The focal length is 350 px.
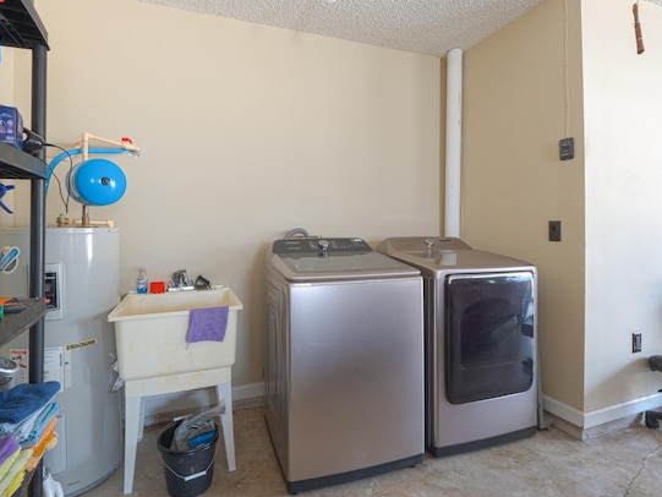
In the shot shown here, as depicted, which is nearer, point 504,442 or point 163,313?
point 163,313

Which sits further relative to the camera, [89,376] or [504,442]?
[504,442]

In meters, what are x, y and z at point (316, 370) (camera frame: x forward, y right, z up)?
(1.53, -0.07, -0.54)

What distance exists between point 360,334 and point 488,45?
2.31 metres

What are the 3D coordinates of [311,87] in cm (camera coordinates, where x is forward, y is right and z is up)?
(248, -14, 111)

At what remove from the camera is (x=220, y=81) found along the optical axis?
2265mm

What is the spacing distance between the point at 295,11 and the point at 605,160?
2.02 m

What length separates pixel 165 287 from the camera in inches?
78.9

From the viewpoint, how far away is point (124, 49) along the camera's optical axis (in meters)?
2.07

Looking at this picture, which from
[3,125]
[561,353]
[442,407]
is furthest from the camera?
[561,353]

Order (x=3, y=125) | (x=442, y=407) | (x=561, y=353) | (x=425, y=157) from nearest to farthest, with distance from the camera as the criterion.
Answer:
1. (x=3, y=125)
2. (x=442, y=407)
3. (x=561, y=353)
4. (x=425, y=157)

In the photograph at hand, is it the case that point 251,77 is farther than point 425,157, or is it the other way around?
point 425,157

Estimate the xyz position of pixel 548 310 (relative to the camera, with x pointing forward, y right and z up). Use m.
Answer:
(2.15, 1.33, -0.38)

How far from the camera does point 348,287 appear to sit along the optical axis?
5.21ft

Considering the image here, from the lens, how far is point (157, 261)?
210 cm

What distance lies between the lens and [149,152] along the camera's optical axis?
2.10 m

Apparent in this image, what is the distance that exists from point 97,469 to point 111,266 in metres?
0.93

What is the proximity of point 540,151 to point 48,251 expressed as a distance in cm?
264

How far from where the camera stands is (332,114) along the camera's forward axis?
253 cm

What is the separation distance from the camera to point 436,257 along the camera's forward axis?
2058 mm

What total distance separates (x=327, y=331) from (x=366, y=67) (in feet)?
6.64

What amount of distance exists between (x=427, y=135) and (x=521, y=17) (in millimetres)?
889

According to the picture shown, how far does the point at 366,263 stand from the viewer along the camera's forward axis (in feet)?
5.92
